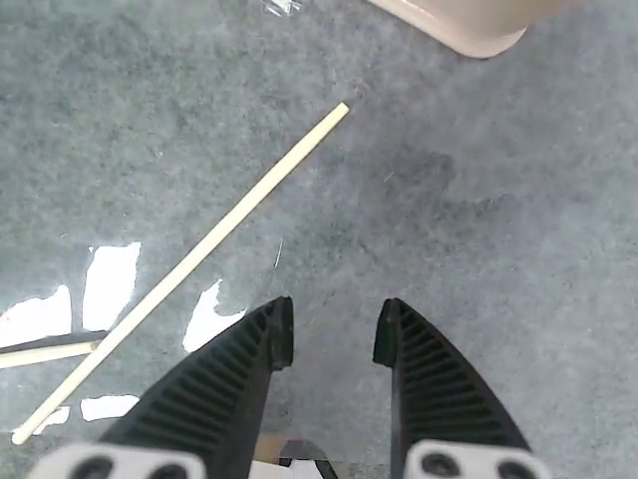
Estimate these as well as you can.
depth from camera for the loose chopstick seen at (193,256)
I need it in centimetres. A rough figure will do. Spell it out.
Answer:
eighteen centimetres
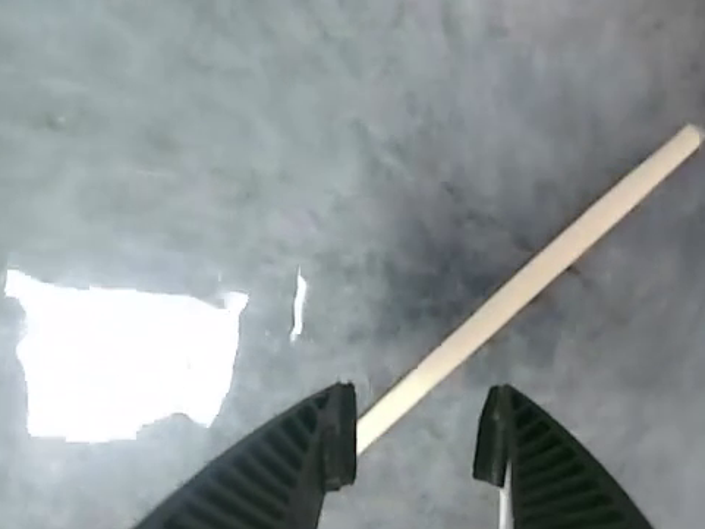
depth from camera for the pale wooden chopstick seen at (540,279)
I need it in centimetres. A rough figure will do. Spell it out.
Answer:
fourteen centimetres
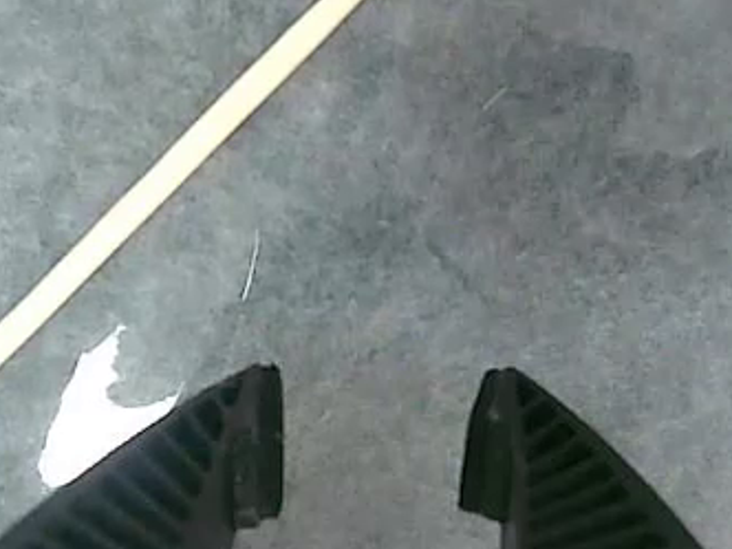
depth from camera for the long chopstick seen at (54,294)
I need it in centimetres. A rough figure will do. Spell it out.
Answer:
nineteen centimetres
